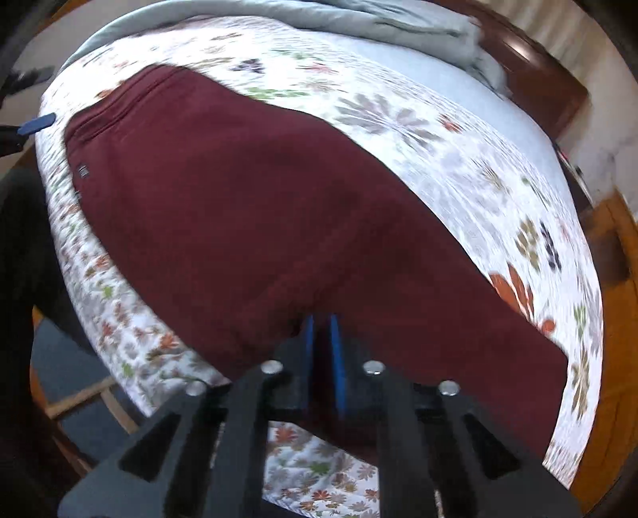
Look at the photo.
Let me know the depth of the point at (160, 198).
roughly 14.7 cm
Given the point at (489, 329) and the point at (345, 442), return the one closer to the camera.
the point at (345, 442)
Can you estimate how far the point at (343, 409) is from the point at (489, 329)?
roughly 15.4 cm
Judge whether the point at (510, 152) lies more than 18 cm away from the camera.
yes
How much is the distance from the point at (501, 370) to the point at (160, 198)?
roughly 29.2 cm
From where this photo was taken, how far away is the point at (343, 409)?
roughly 6.3 cm
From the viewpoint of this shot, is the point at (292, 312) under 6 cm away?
no
